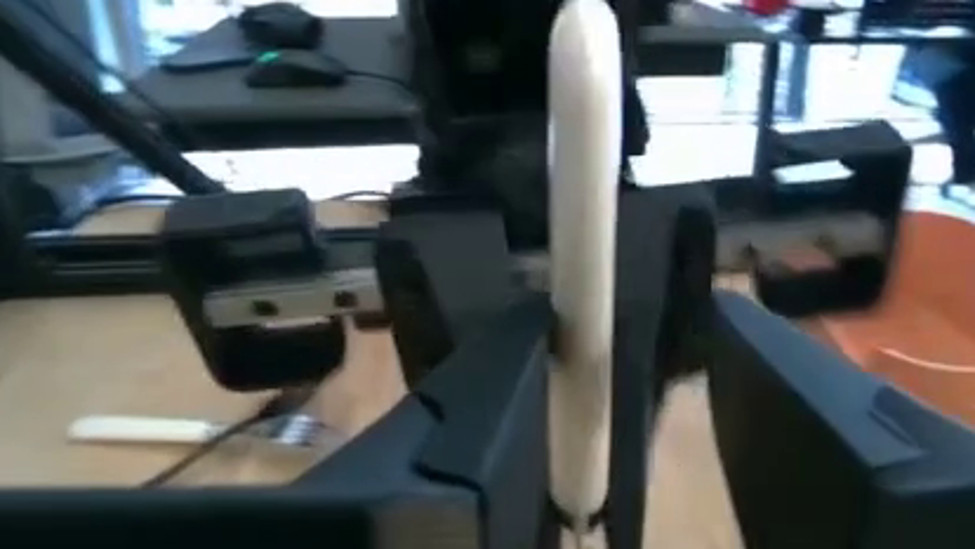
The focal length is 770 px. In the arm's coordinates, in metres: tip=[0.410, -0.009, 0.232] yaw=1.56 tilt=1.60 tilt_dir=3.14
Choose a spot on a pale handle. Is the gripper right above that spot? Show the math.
Pale handle: at (95, 430)
Where the gripper would land: (626, 372)
Gap right in the image: about -0.272 m
Gap up in the image: about 0.271 m, ignoring height (the point only appears below the landing spot because of the viewpoint)
Image right, in the arm's axes = (cos(yaw), sin(yaw)) = (cos(1.56), sin(1.56)) = (0.011, 1.000)
Image up, in the arm's axes = (-sin(yaw), cos(yaw)) = (-1.000, 0.011)
Move = gap right * image right + gap up * image up = -0.272 * (0.011, 1.000) + 0.271 * (-1.000, 0.011) = (-0.274, -0.269) m
Goal = tip + move = (0.410, -0.009) + (-0.274, -0.269) = (0.136, -0.278) m
Length of the move = sqrt((-0.274)^2 + (-0.269)^2) = 0.384 m
Lined up (within 0.02 m)? 0.384 >= 0.02, so no
